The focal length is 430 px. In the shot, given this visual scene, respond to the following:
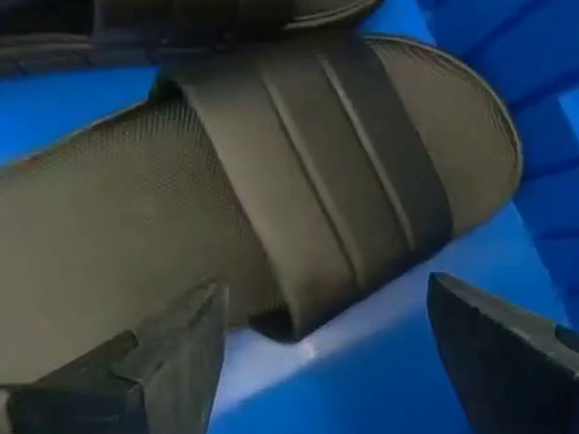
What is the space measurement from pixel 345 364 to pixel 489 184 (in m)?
0.096

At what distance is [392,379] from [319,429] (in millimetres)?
38

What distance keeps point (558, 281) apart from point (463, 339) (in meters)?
0.136

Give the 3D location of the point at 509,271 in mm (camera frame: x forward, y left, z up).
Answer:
(195, -102, -25)

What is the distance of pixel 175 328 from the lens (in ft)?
0.242

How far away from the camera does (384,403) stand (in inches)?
7.25

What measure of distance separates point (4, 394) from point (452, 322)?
0.274ft

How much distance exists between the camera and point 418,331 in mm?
188

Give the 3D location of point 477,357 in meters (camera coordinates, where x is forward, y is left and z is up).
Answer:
(0.084, -0.038, -0.028)

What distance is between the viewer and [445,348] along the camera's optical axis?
3.85 inches

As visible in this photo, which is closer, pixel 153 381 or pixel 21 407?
pixel 21 407

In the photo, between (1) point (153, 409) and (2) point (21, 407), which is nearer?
(2) point (21, 407)

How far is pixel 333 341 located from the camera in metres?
0.184

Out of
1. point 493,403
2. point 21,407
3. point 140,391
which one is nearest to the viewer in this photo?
point 21,407

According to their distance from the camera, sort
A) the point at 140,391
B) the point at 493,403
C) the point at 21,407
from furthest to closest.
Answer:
the point at 493,403 > the point at 140,391 > the point at 21,407

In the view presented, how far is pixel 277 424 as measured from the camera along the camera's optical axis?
0.177 m

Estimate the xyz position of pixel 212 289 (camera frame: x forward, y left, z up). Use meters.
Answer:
(0.095, 0.017, -0.016)

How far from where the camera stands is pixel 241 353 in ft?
0.583

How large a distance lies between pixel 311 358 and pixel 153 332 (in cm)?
12.1

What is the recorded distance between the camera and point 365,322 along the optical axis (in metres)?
0.186

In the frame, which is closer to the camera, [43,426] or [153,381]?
[43,426]

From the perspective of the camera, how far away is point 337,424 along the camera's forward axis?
7.13 inches
